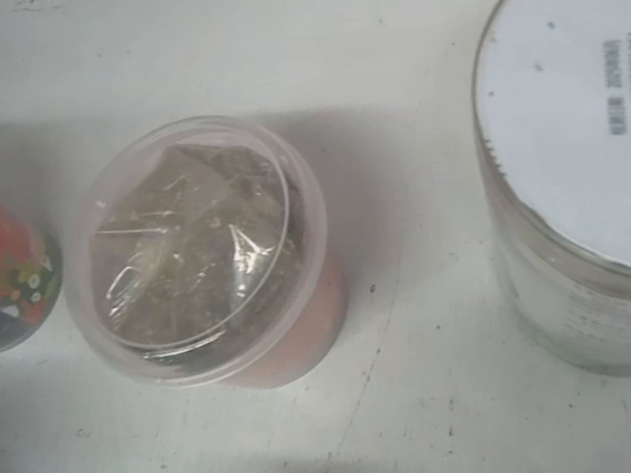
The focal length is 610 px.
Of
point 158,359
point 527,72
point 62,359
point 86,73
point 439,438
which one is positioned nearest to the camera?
point 527,72

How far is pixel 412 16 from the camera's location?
0.261 meters

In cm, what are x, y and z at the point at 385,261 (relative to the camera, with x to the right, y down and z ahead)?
(2.9, 0.9, 22.7)

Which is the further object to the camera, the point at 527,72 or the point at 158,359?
the point at 158,359

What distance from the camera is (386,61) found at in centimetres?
25.6

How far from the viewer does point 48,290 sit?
26.0 centimetres

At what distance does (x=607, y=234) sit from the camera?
11.0 centimetres

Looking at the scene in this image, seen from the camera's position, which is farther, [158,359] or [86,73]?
[86,73]

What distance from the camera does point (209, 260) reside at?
0.580 ft

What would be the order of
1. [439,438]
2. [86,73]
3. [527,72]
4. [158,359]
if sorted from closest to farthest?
[527,72], [158,359], [439,438], [86,73]

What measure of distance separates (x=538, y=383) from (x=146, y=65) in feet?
0.714

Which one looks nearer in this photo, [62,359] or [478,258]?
[478,258]

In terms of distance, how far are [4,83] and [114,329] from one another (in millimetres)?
189

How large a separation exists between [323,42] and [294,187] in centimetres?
11.2

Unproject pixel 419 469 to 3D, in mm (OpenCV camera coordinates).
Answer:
(36, 73, 199)

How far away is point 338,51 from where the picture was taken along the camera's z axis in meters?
0.265

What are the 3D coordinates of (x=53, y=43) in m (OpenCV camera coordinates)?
(-0.126, -0.089, 0.315)

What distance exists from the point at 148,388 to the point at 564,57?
0.186 m

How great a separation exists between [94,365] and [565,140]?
0.200 meters

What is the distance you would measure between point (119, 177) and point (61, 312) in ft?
0.293

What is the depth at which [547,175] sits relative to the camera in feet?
0.386

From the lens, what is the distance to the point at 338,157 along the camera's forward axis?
9.75 inches

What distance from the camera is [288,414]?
21.9cm
